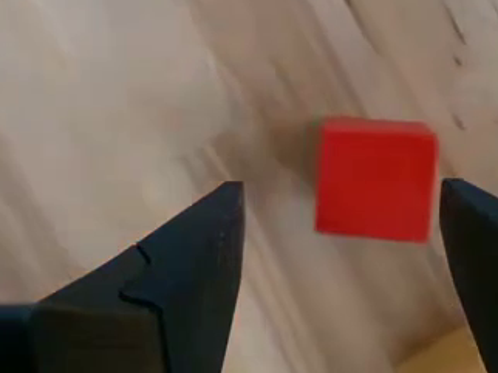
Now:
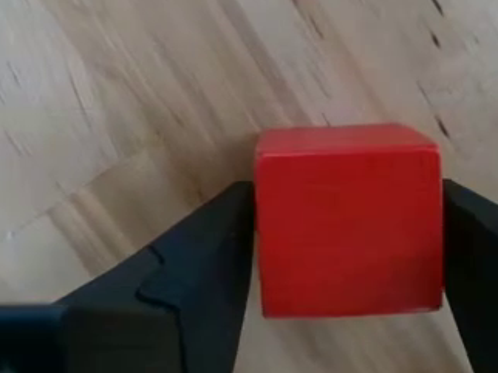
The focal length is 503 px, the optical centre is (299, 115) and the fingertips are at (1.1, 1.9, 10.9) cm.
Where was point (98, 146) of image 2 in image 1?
[218, 114]
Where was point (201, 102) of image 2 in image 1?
[291, 91]
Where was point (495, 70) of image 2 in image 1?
out of view
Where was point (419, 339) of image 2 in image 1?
[426, 267]
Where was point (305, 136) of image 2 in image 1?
[356, 123]
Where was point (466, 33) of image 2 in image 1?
[480, 58]
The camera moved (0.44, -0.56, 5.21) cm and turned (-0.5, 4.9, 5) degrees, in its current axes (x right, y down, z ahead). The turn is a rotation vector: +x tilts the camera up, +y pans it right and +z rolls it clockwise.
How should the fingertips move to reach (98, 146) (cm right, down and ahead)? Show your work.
In image 1: (218, 114)
Lens distortion: small
Corrected for the turn = (218, 114) rotated by (0.5, -4.9, -5) degrees = (173, 119)
Disparity in x = 173 - 98 = 75 px
Pixels from centre = 173 - 299 = -126 px
Depth = (focal length × move right - pixels from centre × move ahead) / disparity = (503 × 0.44 - (-126) × 5.21) / 75 = (221.32 - (-656.46)) / 75 = 877.78 / 75 = 11.7 cm
Right of the camera = (x - centre x) × depth / focal length = (98 - 299) × 11.7 / 503 = -4.7 cm
Down from the camera = (y - centre y) × depth / focal length = (146 - 115) × 11.7 / 503 = 0.7 cm
Offset = (right, down, depth) - fingertips = (-4.7, 0.7, 11.7) - (1.1, 1.9, 10.9) = (-5.8, -1.2, 0.8) cm
Would the fingertips close on that exact spot? no
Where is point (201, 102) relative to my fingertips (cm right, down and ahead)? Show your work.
In image 1: (291, 91)
Lens distortion: small
Corrected for the turn = (291, 91) rotated by (0.5, -4.9, -5) degrees = (246, 89)
Disparity in x = 246 - 201 = 45 px
Pixels from centre = 246 - 299 = -53 px
Depth = (focal length × move right - pixels from centre × move ahead) / disparity = (503 × 0.44 - (-53) × 5.21) / 45 = (221.32 - (-276.13)) / 45 = 497.45 / 45 = 11.1 cm
Right of the camera = (x - centre x) × depth / focal length = (201 - 299) × 11.1 / 503 = -2.2 cm
Down from the camera = (y - centre y) × depth / focal length = (102 - 115) × 11.1 / 503 = -0.3 cm
Offset = (right, down, depth) - fingertips = (-2.2, -0.3, 11.1) - (1.1, 1.9, 10.9) = (-3.3, -2.2, 0.2) cm
Would the fingertips close on that exact spot? no
